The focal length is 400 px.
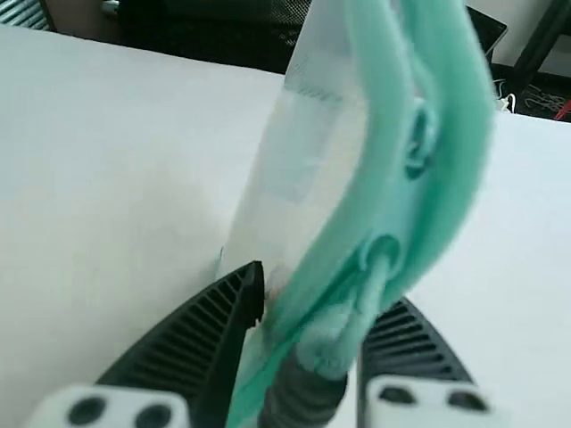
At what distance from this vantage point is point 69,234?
0.972 feet

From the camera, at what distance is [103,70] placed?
0.450m

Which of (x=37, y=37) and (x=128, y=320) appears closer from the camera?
(x=128, y=320)

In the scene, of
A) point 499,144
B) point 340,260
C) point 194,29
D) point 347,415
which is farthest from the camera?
point 194,29

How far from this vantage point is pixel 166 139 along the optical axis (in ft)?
1.264

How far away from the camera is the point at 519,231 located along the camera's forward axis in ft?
1.209

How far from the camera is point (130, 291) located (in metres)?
0.272

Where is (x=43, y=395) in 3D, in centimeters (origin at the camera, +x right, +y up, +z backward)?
(-13.8, -10.0, -22.0)

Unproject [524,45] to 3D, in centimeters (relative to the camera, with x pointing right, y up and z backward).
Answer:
(115.3, 84.6, -202.2)

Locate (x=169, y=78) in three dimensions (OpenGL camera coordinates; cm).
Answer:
(-14.3, 15.4, -45.9)

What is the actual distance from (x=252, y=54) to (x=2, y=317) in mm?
589

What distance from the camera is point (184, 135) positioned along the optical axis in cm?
39.5

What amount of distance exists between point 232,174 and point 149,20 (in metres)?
0.537

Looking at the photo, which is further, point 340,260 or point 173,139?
point 173,139

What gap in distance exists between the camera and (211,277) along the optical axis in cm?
28.8

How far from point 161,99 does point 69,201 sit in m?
0.163

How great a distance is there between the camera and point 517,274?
333mm

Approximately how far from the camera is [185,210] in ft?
1.076

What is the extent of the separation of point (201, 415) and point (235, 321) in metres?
0.032

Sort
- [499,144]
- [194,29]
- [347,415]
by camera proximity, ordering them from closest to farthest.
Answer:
[347,415]
[499,144]
[194,29]

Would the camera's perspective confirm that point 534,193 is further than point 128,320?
Yes

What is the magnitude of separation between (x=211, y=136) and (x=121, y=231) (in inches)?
5.46
